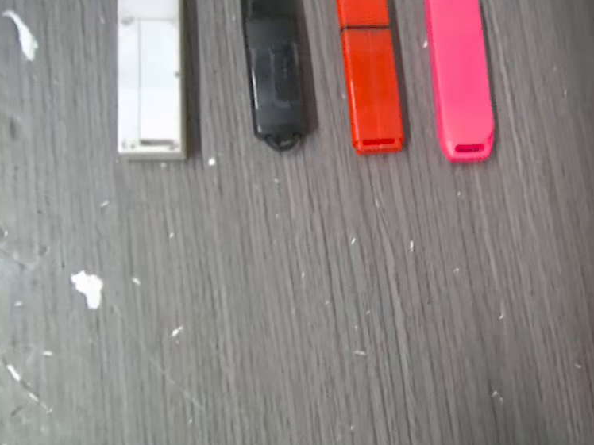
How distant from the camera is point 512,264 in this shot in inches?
6.78

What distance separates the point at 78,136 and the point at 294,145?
0.064 metres

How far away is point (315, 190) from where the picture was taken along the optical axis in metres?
0.177

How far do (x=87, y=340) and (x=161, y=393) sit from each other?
0.025m

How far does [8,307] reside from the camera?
0.172 m

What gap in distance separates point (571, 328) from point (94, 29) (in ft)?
0.592

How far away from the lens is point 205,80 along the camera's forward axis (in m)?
0.184

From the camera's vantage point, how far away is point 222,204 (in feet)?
0.581

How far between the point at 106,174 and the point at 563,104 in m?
0.156

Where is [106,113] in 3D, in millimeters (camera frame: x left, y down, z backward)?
(56, -31, -183)

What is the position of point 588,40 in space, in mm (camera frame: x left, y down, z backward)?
(-111, -65, -186)

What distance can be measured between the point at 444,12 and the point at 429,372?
0.374 feet

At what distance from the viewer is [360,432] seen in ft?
0.538

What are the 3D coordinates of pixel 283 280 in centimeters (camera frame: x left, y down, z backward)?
(0.3, 1.7, -17.3)

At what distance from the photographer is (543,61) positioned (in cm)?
18.5

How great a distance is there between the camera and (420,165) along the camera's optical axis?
0.178 m

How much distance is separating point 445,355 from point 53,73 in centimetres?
14.7

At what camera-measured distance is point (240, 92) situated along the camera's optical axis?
0.602 feet
